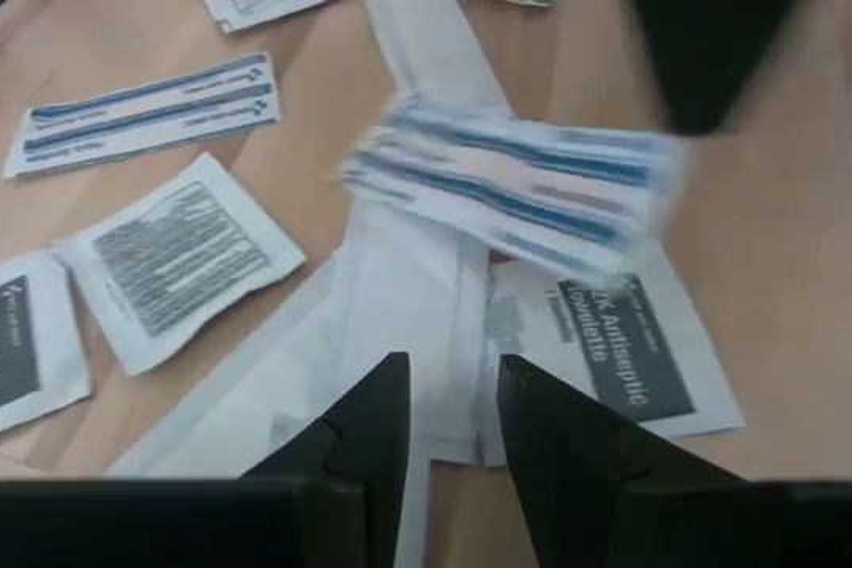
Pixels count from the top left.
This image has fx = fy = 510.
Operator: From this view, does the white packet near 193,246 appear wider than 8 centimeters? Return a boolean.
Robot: false
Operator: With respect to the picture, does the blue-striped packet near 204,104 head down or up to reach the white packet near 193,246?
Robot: down
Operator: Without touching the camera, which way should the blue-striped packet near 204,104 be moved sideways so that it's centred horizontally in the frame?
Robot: right
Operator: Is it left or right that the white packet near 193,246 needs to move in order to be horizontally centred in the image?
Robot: right
